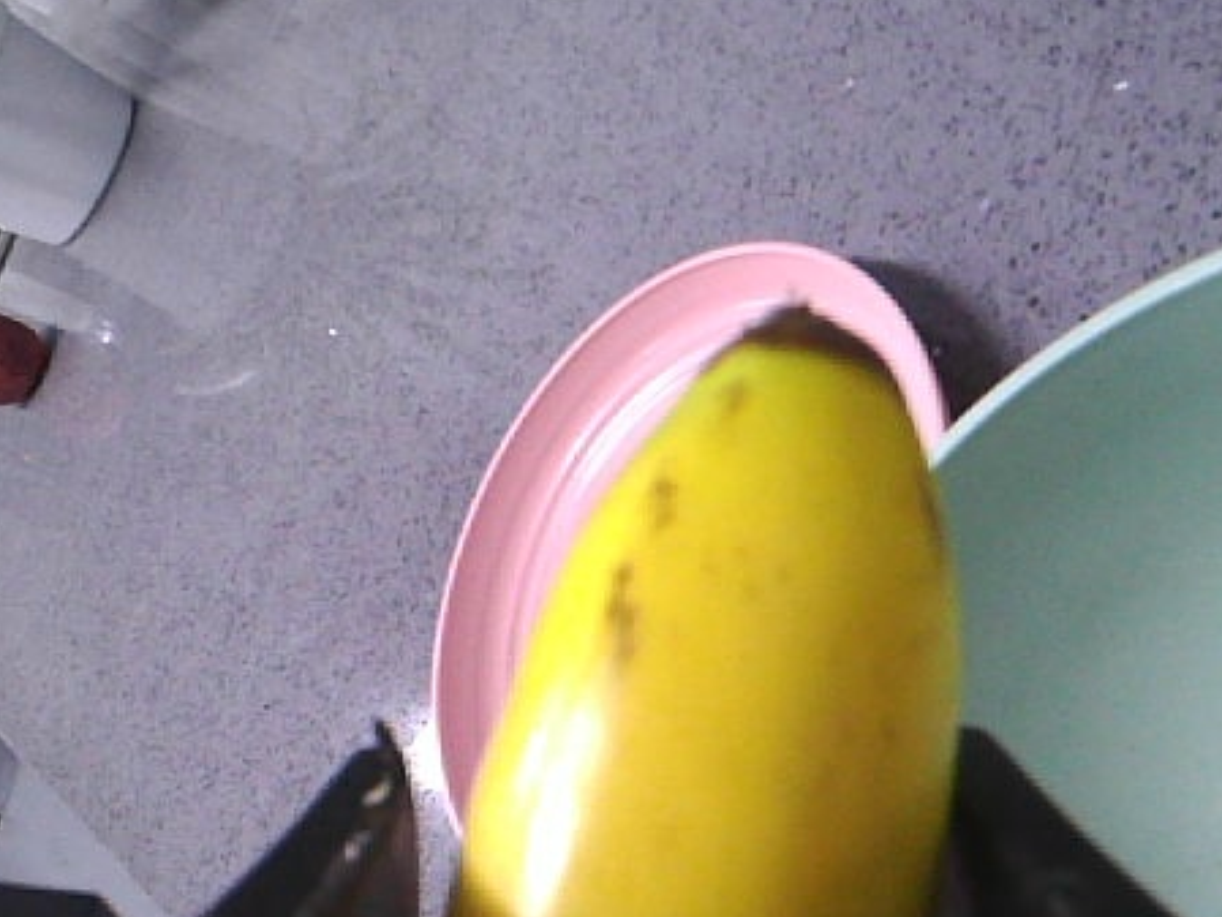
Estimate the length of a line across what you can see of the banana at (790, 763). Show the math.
True size ≈ 3.2 cm
Edges: (504, 715), (949, 791)
Size in the image = √((949 - 504)² + (791 - 715)²) = 451 px
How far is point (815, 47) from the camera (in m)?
0.45
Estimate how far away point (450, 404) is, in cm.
54.4
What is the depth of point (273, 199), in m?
0.80
